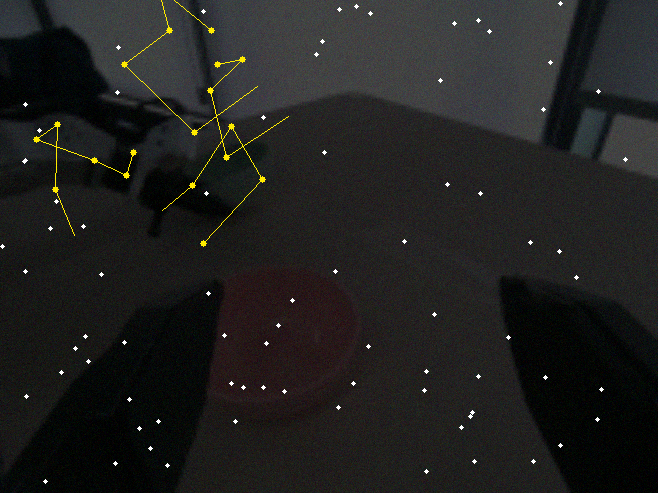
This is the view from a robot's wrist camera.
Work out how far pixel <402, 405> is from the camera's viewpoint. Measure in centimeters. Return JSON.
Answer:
{"answer_cm": 28.6}
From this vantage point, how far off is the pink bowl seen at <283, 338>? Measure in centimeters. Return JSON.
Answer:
{"answer_cm": 33.5}
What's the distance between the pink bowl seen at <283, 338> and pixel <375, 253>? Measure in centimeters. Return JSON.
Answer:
{"answer_cm": 15.0}
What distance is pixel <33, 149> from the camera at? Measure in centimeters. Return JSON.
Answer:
{"answer_cm": 36.0}
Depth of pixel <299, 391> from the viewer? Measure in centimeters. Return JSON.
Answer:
{"answer_cm": 25.1}
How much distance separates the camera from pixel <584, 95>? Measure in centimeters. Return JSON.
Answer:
{"answer_cm": 81.3}
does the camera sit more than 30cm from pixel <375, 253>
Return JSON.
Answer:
{"answer": true}
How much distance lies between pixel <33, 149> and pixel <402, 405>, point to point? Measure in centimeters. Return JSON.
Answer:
{"answer_cm": 38.2}
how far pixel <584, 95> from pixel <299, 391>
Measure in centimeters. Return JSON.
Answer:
{"answer_cm": 87.7}
